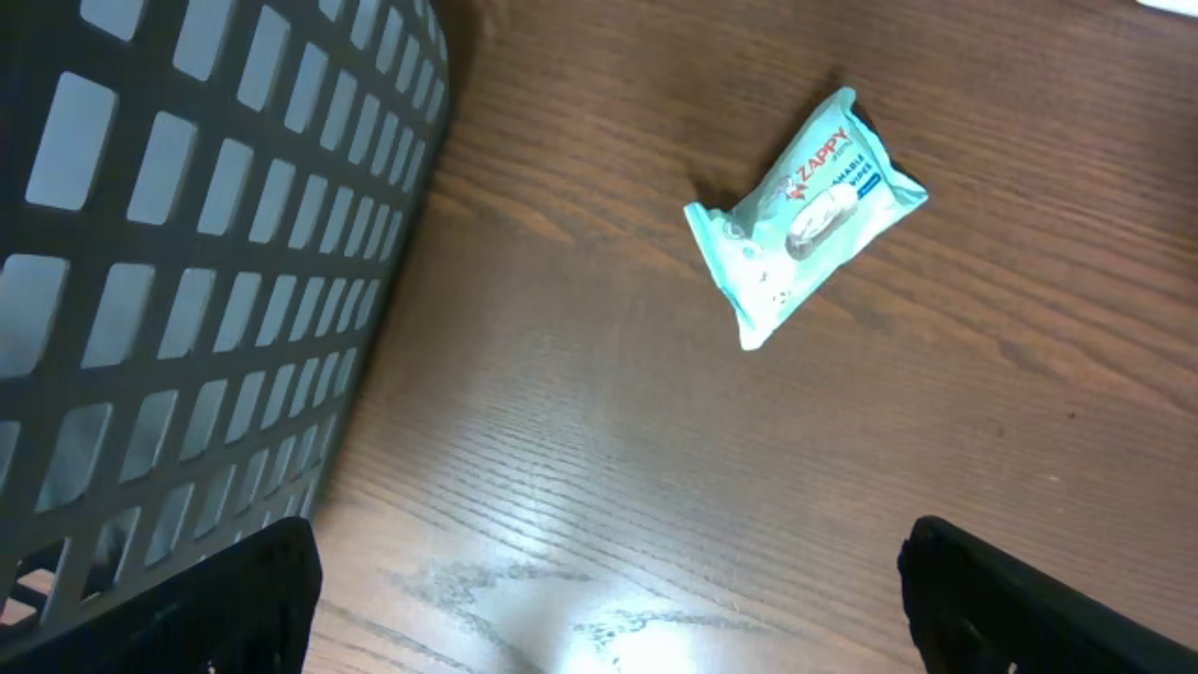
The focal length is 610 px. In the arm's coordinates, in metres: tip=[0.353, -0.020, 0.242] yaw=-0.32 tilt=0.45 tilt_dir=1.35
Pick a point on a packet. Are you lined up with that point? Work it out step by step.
Packet: pixel (837, 193)
Going straight down, the gripper lands at: (624, 395)
Offset right in the picture ≈ 0.105 m
Offset up in the picture ≈ 0.104 m
Picture right, in the arm's axes = (cos(yaw), sin(yaw)) = (cos(-0.32), sin(-0.32)) = (0.949, -0.315)
Picture up, in the arm's axes = (-sin(yaw), cos(yaw)) = (0.315, 0.949)
Move = offset right × picture right + offset up × picture up = 0.105 × (0.949, -0.315) + 0.104 × (0.315, 0.949) = (0.132, 0.066) m
Target = tip + move = (0.353, -0.020) + (0.132, 0.066) = (0.485, 0.046) m
Distance to move = √(0.132² + 0.066²) = 0.148 m
Lined up (within 0.02 m)? 0.148 ≥ 0.02, so no
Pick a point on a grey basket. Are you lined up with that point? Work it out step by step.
Grey basket: pixel (221, 124)
Going straight down, the gripper lands at: (624, 395)
Offset right in the picture ≈ -0.102 m
Offset up in the picture ≈ 0.088 m
Picture right, in the arm's axes = (cos(yaw), sin(yaw)) = (cos(-0.32), sin(-0.32)) = (0.949, -0.315)
Picture up, in the arm's axes = (-sin(yaw), cos(yaw)) = (0.315, 0.949)
Move = offset right × picture right + offset up × picture up = -0.102 × (0.949, -0.315) + 0.088 × (0.315, 0.949) = (-0.069, 0.116) m
Target = tip + move = (0.353, -0.020) + (-0.069, 0.116) = (0.284, 0.096) m
Distance to move = √((-0.069)² + 0.116²) = 0.135 m
Lined up (within 0.02 m)? 0.135 ≥ 0.02, so no
